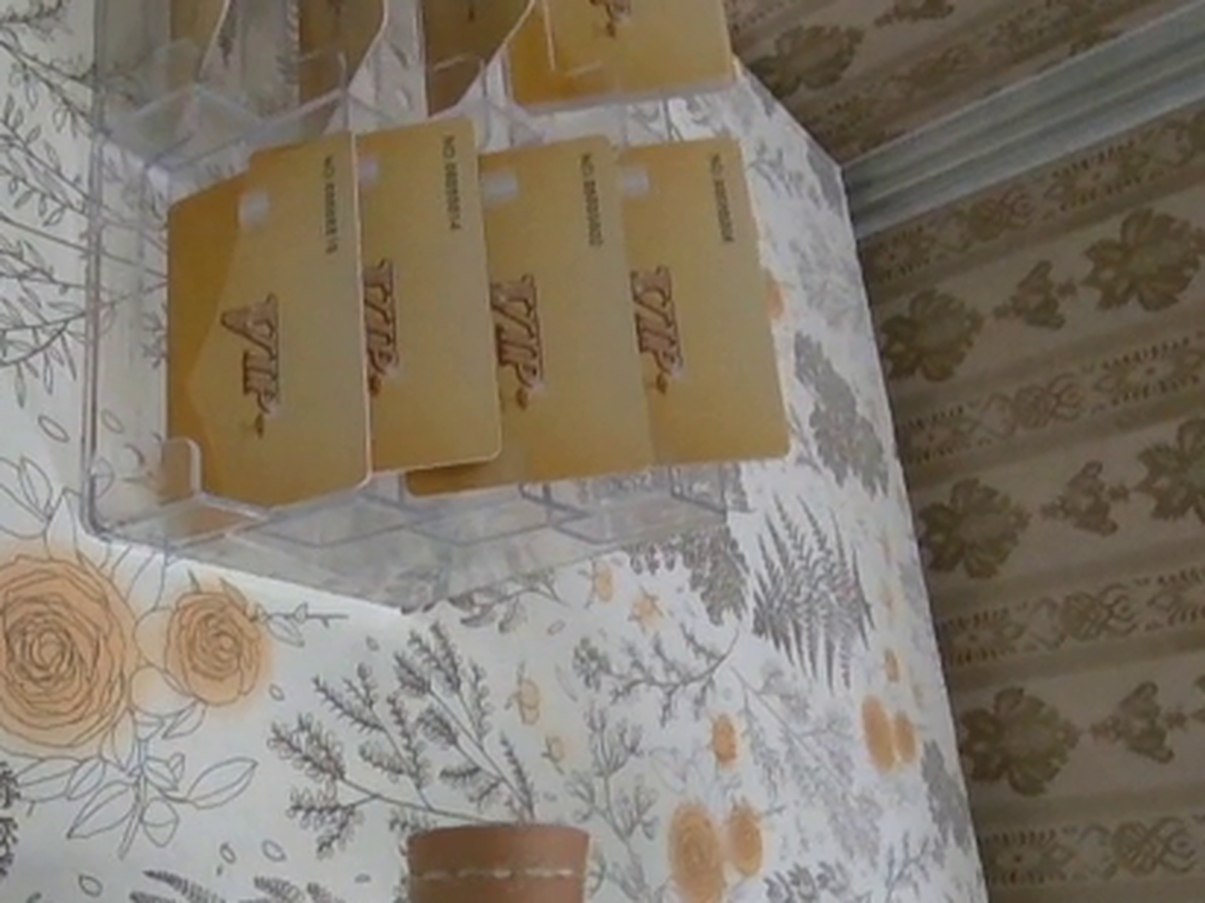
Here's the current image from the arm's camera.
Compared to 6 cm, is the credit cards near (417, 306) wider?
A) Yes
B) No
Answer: B)
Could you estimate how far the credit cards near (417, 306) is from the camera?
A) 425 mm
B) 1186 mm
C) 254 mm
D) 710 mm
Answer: C)
